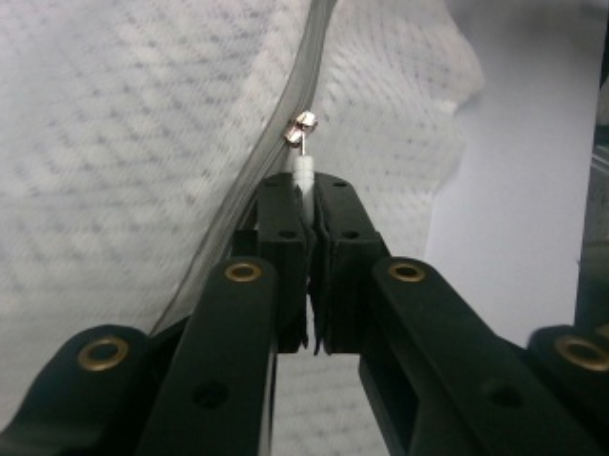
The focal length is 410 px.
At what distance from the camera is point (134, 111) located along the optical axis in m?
0.144

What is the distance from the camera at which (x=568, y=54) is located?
22.6 cm

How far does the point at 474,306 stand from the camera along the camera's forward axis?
0.519 feet

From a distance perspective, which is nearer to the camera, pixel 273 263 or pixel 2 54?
pixel 273 263

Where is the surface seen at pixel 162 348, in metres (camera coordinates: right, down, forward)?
(-0.023, 0.020, 0.066)

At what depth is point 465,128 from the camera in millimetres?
189

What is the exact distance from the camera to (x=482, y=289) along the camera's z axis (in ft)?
0.531

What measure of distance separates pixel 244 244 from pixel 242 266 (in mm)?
15

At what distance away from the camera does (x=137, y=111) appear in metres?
0.145

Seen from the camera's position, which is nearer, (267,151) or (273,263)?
(273,263)

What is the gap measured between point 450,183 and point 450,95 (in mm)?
46

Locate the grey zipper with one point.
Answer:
[250,187]

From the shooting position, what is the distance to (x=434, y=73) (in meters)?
0.196

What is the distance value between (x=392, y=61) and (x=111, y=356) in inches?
6.88

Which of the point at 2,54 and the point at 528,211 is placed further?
the point at 528,211

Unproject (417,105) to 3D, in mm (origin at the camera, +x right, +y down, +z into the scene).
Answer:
(49, -54, 185)

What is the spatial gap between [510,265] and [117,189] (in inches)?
5.95

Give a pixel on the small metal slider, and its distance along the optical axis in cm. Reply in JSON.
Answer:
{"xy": [301, 128], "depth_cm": 12.5}

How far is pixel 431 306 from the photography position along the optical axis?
0.068m
